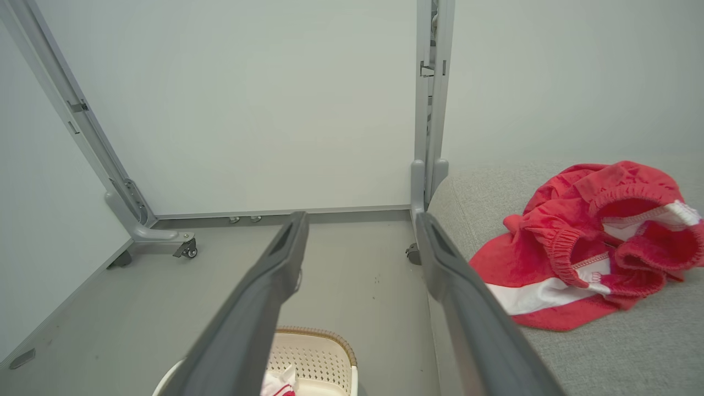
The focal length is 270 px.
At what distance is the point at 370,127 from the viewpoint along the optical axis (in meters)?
0.780

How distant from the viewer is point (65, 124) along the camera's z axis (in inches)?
27.70

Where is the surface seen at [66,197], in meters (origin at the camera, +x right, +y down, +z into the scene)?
(-0.803, -0.059, 0.707)

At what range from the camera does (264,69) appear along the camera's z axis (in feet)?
2.334

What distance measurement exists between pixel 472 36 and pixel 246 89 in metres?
0.602

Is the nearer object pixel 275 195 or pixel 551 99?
pixel 551 99

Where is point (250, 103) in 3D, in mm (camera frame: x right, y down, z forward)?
(-296, -332, 764)

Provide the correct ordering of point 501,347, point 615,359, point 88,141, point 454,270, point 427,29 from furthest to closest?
point 88,141 → point 427,29 → point 615,359 → point 454,270 → point 501,347

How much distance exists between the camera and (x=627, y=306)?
8.98 inches

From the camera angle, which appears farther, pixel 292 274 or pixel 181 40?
pixel 181 40

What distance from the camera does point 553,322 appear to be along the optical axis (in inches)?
9.53

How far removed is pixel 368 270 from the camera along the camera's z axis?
813 mm

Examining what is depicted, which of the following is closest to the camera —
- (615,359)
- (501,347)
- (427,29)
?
(501,347)

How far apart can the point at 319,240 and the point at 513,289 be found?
0.727 meters

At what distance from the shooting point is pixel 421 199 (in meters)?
0.891

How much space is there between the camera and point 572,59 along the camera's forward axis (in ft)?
2.080

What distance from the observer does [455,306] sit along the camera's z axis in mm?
71

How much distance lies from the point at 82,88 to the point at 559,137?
4.679 ft

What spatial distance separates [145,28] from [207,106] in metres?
0.234

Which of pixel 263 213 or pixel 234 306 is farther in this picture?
pixel 263 213

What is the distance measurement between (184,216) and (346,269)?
0.684m

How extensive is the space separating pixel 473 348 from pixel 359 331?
649 millimetres

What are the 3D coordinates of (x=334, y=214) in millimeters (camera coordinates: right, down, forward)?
(-74, -19, 1068)
